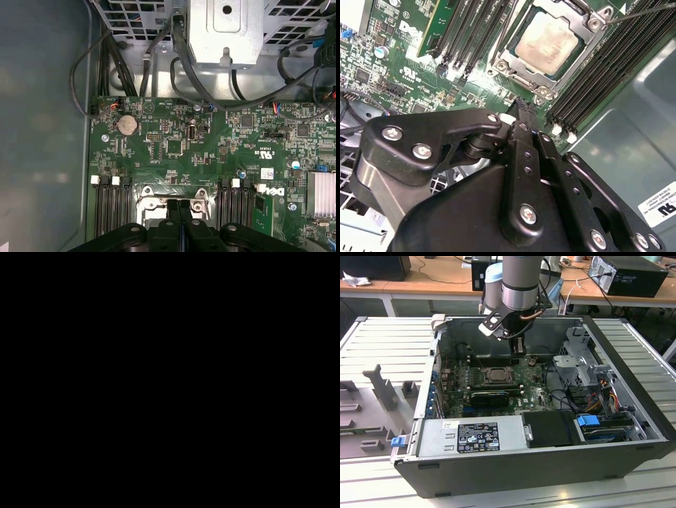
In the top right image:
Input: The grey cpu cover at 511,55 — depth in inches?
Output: 7.0 inches from the camera.
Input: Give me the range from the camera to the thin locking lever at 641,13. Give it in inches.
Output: That's 6.3 inches.
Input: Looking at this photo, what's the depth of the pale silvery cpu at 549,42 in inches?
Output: Estimated at 6.8 inches.
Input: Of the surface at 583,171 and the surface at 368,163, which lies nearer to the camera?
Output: Pretty sure it's the surface at 368,163.
